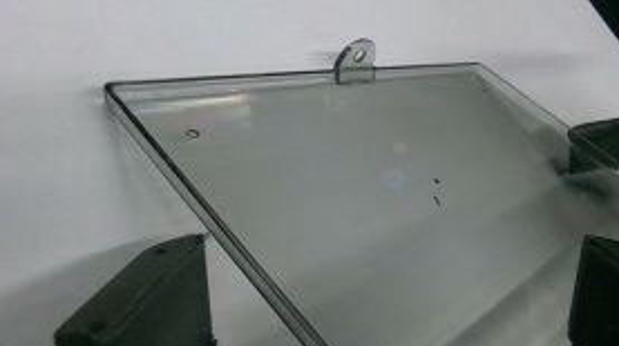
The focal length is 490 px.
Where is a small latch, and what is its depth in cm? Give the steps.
Location: (354, 68)
Opposite edges: (354, 41), (354, 81)
Span in the image = 81 - 41 = 40 px
Physical span ~ 1.4 cm
Distance from the camera = focal length * physical span / span in the image = 490 * 1.4 / 40 = 17.1 cm
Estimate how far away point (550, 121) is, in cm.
26.4
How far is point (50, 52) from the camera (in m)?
0.114
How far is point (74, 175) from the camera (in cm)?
10.4
